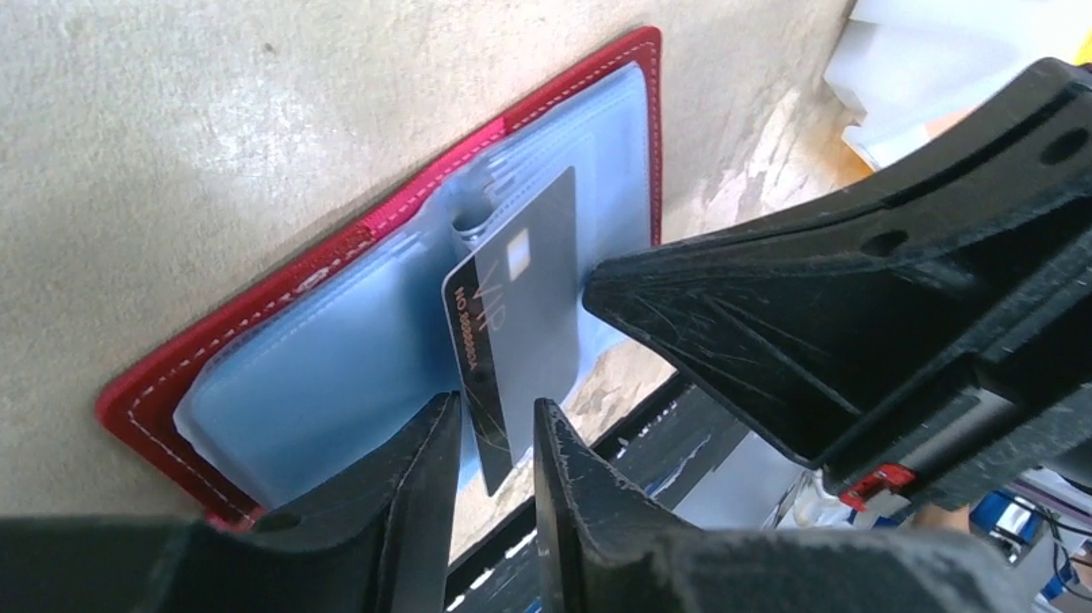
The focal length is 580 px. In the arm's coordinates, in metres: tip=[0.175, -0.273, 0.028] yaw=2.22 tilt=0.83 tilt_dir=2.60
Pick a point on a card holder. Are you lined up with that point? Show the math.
Card holder: pixel (157, 391)
Where the gripper would land if it went straight down: (479, 396)
Offset right in the image ≈ -0.064 m
Offset up in the image ≈ 0.031 m
Image right, in the arm's axes = (cos(yaw), sin(yaw)) = (cos(2.22), sin(2.22)) = (-0.605, 0.797)
Image up, in the arm's axes = (-sin(yaw), cos(yaw)) = (-0.797, -0.605)
Move = offset right · image right + offset up · image up = -0.064 · (-0.605, 0.797) + 0.031 · (-0.797, -0.605) = (0.014, -0.070) m
Target = tip + move = (0.175, -0.273) + (0.014, -0.070) = (0.189, -0.343) m
Distance to move = √(0.014² + (-0.070)²) = 0.071 m
Lined up (within 0.02 m)? 0.071 ≥ 0.02, so no
